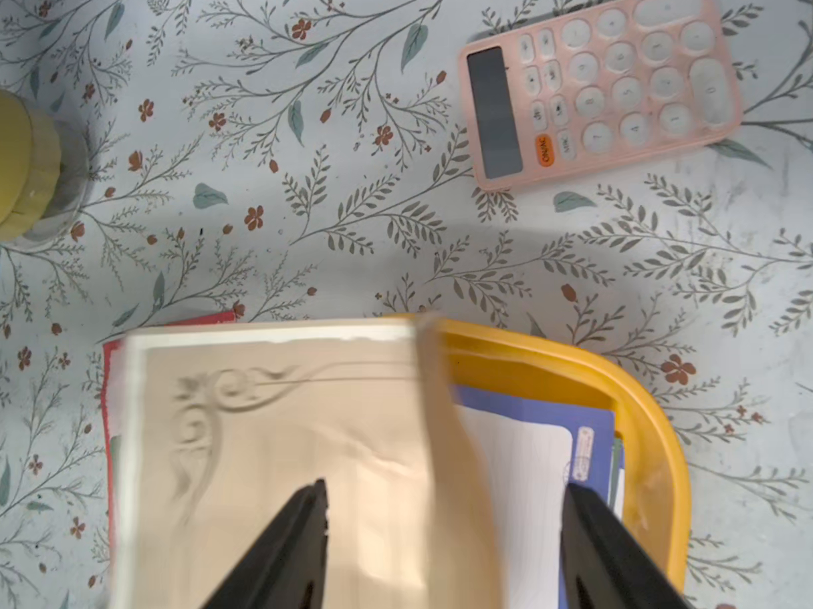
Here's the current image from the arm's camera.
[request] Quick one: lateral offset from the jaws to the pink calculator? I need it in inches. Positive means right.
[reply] +3.1
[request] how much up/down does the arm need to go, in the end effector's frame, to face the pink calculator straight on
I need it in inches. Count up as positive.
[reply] +2.2
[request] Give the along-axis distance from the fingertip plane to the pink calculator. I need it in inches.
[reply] 7.9
